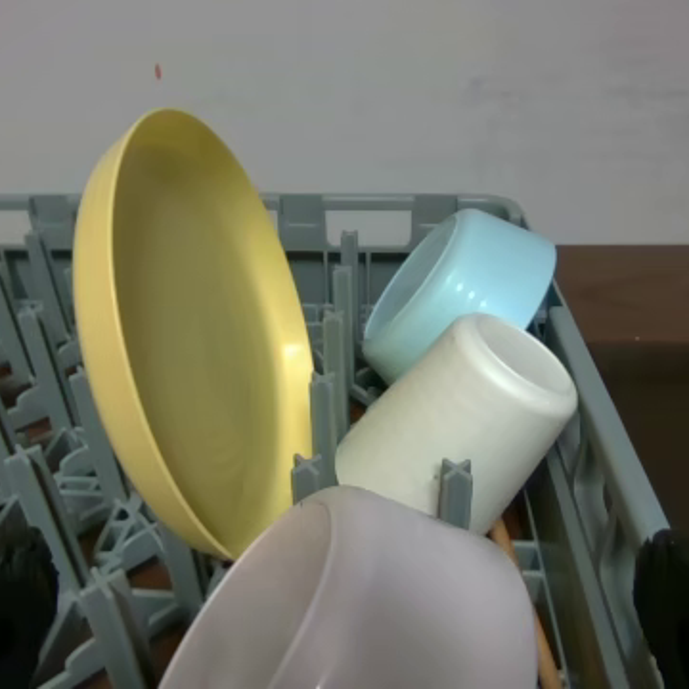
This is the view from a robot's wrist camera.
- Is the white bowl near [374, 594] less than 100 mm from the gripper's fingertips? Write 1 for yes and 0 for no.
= 1
